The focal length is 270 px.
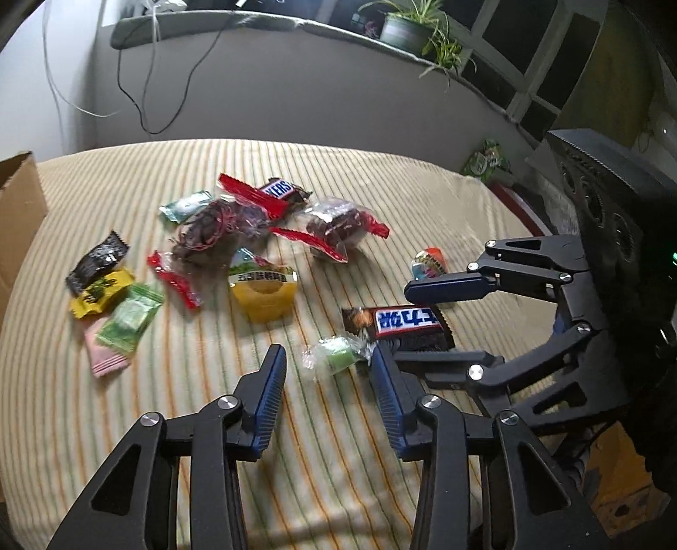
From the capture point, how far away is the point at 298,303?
0.163 metres

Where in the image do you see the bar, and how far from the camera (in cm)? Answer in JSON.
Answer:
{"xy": [404, 321], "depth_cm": 15.2}

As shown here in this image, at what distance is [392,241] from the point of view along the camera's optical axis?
237 millimetres

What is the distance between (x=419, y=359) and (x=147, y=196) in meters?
0.235

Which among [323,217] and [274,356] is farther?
[323,217]

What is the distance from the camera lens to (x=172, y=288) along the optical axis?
0.139 m

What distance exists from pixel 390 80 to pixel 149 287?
2.344ft

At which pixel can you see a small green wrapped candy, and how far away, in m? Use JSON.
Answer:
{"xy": [339, 356], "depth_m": 0.130}

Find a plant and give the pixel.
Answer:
[404, 32]

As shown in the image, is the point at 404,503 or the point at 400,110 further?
the point at 400,110

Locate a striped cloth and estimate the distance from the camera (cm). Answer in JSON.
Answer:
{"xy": [169, 411], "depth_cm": 9.5}

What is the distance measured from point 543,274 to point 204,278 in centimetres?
20.1

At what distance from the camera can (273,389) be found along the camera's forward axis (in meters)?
0.093

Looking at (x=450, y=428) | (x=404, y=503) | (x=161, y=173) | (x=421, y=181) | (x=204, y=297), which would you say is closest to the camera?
(x=450, y=428)

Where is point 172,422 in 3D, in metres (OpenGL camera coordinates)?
(-0.052, -0.046, -0.063)

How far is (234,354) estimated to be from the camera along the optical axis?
12.8cm

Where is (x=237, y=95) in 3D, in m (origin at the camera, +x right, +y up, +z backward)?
(-0.226, 0.412, -0.480)

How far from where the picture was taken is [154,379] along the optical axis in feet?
0.335

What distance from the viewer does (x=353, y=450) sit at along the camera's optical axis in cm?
11.3

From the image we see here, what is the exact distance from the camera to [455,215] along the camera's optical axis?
1.046 feet

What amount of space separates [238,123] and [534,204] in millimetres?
1187
